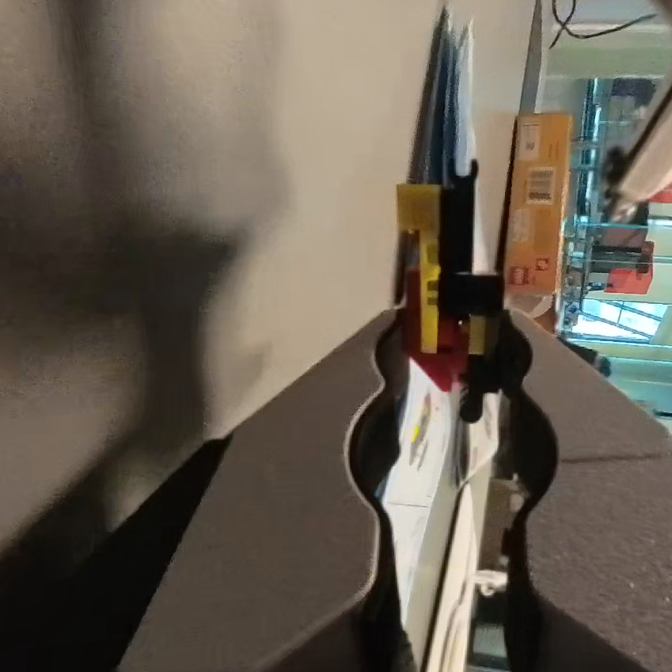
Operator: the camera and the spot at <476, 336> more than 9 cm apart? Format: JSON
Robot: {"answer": true}
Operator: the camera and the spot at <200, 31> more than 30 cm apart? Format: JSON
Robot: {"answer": false}
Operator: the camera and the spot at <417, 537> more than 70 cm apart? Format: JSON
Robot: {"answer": false}
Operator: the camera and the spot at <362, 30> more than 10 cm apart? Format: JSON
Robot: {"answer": true}
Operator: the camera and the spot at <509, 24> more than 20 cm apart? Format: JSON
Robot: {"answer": true}
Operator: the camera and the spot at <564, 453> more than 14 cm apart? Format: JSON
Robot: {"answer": false}
